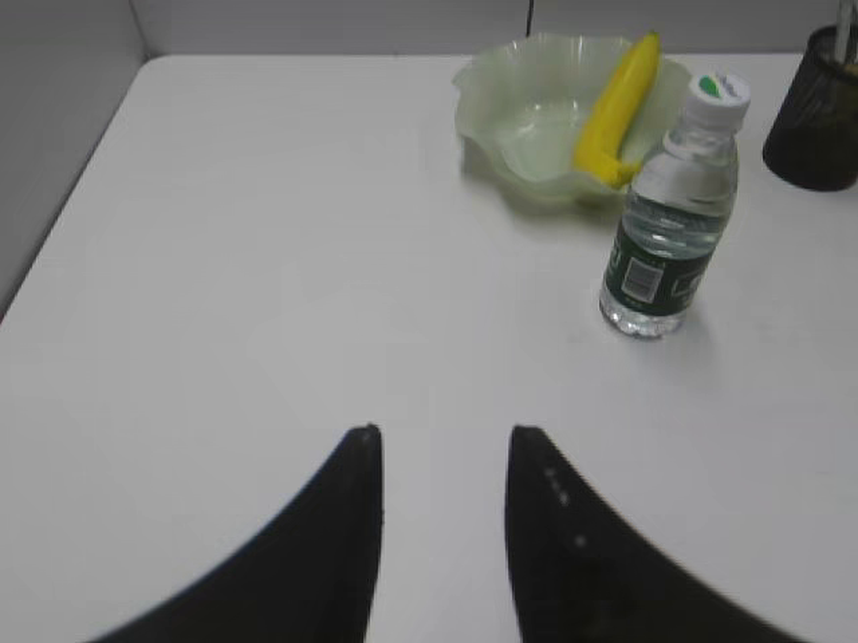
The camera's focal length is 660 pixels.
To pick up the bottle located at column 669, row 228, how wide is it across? About 58 mm.
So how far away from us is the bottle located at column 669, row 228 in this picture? About 378 mm.
